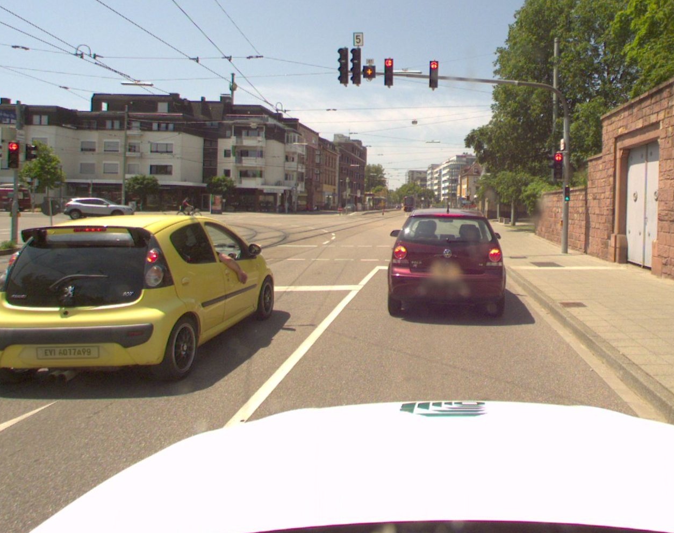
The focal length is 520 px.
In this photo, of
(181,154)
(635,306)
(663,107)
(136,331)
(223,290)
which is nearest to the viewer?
(136,331)

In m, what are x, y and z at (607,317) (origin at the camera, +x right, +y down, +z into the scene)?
(3.37, 0.64, 6.11)

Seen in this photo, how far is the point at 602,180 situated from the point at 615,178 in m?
0.90

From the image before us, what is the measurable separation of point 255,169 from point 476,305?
70833mm

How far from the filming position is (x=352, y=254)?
52.1 feet

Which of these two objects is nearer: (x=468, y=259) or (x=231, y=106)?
(x=468, y=259)

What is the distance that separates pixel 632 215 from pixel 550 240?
871cm

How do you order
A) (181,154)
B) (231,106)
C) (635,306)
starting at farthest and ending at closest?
(231,106) > (181,154) > (635,306)

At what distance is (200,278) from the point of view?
5383mm

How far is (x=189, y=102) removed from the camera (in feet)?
252

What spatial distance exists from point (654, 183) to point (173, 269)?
33.4ft

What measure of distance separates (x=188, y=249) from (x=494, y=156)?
2810 centimetres

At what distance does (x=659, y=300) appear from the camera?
6874mm

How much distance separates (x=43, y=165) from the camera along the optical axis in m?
61.6

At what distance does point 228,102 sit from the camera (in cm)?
7689

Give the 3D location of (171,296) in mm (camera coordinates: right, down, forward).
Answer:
(-1367, 222, 4910)

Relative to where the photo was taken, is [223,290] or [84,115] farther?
[84,115]

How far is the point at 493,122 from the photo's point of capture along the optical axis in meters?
25.0

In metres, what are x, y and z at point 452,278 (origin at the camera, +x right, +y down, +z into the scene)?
(1.53, 0.15, 6.69)

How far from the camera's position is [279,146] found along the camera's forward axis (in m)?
76.8

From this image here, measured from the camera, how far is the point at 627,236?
39.7 feet

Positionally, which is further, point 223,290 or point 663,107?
point 663,107

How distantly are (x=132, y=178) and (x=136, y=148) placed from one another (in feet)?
11.5
